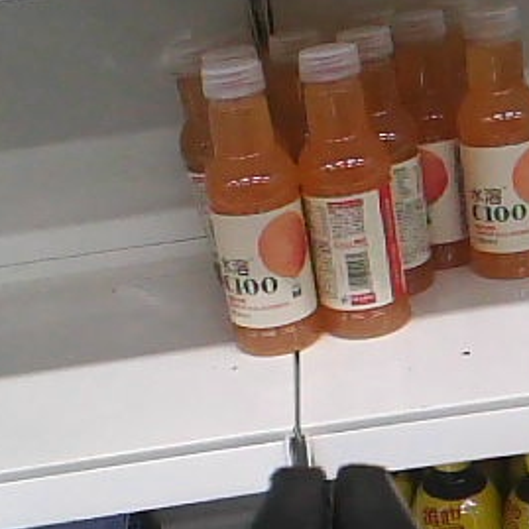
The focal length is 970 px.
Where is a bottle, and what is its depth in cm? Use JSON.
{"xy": [500, 113], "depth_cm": 69.5}
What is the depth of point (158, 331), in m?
0.740
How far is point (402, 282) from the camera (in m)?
0.683
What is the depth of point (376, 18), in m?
0.743
